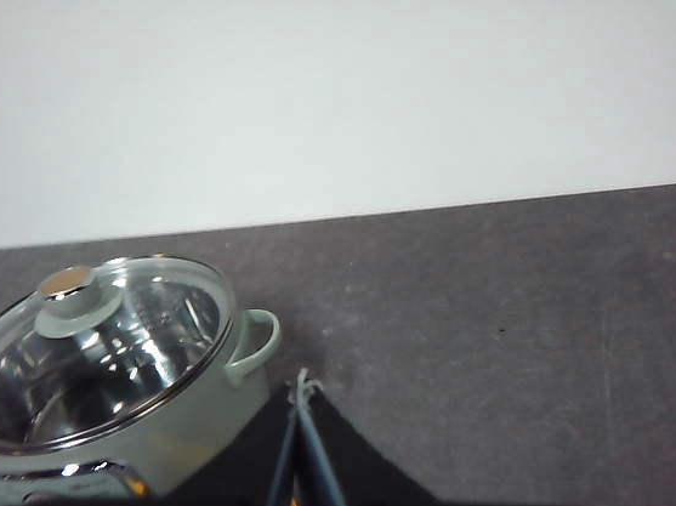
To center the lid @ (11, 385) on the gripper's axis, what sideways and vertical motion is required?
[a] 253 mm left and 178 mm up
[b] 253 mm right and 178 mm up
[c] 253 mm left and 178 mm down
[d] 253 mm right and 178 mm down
c
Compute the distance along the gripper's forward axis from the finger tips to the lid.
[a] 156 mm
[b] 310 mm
b
